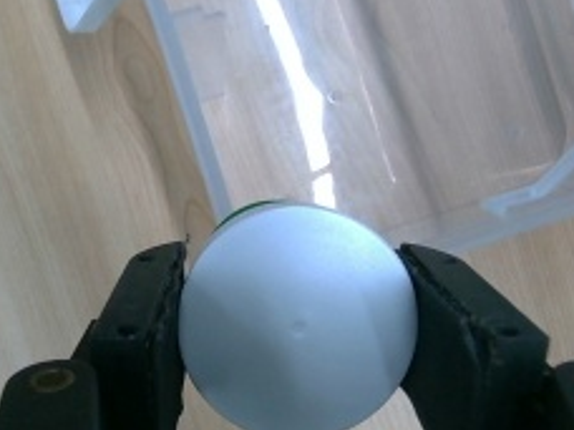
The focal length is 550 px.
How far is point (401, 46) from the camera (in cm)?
27.1
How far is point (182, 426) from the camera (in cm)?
27.2
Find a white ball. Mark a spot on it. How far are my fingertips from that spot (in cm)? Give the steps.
Where the fingertips would meet: at (286, 293), depth ≈ 11.2 cm
White ball: at (295, 320), depth ≈ 8.9 cm
Ahead = object depth - fingertip depth = 8.9 - 11.2 = -2.3 cm
Right of the fingertips ≈ 0.0 cm
Down from the fingertips ≈ 0.3 cm
Total distance = sqrt(ahead^2 + right^2 + down^2) = sqrt((-2.3)^2 + 0.0^2 + 0.3^2) = 2.3 cm
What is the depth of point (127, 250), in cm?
27.0
